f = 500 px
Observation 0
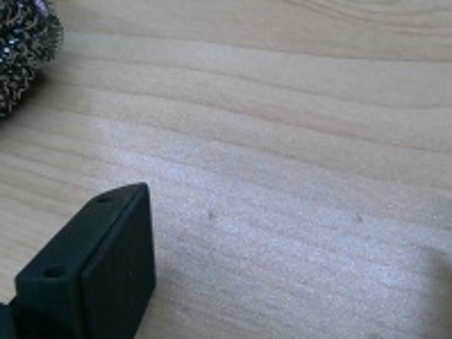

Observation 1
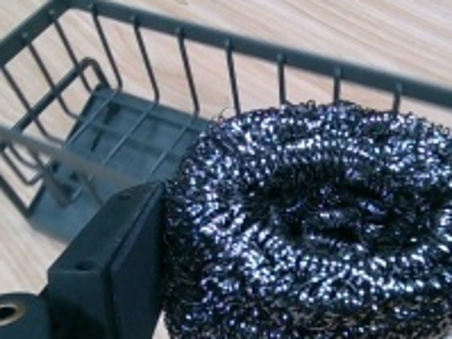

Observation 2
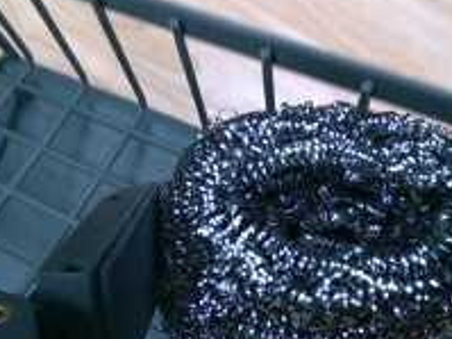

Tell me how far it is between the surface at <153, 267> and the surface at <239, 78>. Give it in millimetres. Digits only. 172
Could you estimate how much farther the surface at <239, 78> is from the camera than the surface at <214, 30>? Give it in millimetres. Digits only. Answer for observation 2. 118
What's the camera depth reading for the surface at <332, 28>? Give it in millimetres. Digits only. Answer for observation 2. 257
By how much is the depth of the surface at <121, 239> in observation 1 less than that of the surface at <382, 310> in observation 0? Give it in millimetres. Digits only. 28
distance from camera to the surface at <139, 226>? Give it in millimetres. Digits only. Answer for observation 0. 89
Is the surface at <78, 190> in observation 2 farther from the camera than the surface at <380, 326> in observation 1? yes
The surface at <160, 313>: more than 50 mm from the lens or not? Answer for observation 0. yes
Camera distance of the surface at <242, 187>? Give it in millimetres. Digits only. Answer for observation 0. 123
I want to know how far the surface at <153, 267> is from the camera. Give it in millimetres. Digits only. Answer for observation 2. 91
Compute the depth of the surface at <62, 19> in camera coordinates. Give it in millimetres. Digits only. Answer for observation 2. 283
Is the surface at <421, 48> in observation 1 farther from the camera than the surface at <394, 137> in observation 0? yes
